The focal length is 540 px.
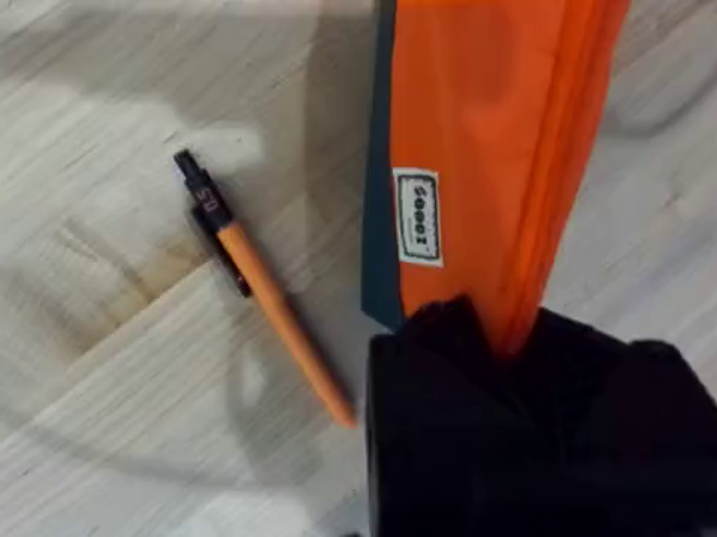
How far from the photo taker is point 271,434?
255 millimetres

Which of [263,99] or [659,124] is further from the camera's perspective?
[659,124]

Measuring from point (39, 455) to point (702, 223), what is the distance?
1.125 feet

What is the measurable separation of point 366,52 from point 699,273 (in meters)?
0.220

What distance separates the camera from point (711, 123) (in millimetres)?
280

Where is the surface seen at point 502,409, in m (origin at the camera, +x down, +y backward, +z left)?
(0.035, -0.135, -0.036)

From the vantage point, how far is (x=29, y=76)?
0.199 metres

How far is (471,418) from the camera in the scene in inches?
5.23

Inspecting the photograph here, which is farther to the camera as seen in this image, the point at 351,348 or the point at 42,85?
the point at 351,348

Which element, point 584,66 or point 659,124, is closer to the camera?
point 584,66

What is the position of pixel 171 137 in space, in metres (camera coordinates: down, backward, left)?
(-0.052, -0.216, 0.074)

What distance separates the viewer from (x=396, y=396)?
5.59 inches

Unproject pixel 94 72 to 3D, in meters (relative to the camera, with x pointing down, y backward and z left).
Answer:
(-0.073, -0.204, 0.098)

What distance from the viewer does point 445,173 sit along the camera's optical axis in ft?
0.601

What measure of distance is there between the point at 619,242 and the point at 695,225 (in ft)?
0.157

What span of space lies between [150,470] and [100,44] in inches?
7.05

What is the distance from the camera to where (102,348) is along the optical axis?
0.744 feet

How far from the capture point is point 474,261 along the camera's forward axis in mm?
178

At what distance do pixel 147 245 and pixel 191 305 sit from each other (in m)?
0.031

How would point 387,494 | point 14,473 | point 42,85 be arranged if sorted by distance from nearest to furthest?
point 387,494 < point 42,85 < point 14,473

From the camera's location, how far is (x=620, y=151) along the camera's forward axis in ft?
0.886

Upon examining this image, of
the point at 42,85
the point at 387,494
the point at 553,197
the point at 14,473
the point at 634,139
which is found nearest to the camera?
the point at 387,494
